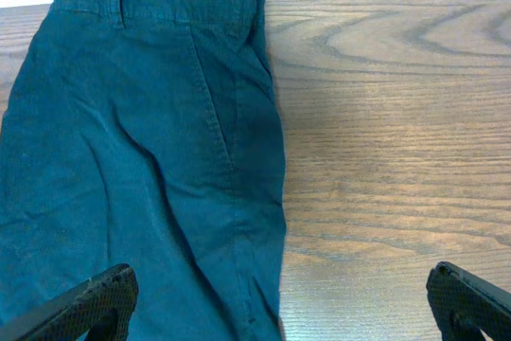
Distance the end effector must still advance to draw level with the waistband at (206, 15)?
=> 0.260 m.
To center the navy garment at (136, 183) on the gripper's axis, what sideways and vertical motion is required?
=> Left: 0.124 m / down: 0.052 m.
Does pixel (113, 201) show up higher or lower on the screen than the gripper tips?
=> Higher.
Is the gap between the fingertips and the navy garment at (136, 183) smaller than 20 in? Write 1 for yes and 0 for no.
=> 1
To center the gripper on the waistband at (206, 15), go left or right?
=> Left.
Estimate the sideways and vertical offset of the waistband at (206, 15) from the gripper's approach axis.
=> Left: 0.074 m / up: 0.077 m.
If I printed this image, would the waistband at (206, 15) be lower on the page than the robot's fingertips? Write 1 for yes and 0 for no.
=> 0.
